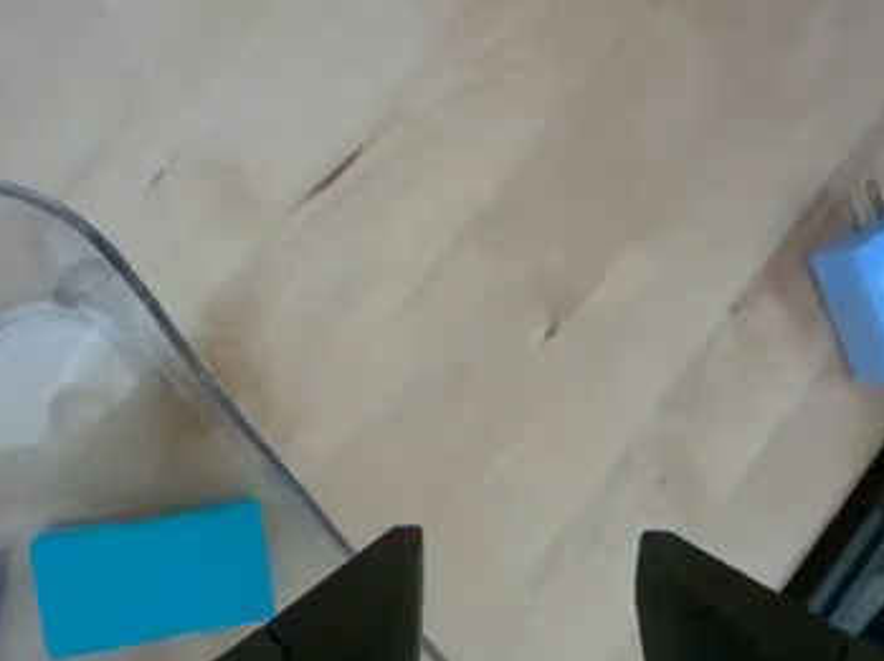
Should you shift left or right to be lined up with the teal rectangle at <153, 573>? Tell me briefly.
Left for the teal rectangle at <153, 573>.
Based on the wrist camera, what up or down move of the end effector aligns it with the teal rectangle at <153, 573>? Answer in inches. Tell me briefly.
Roughly 2.5 inches down.
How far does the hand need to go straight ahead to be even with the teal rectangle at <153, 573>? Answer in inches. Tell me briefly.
4.2 inches or so.
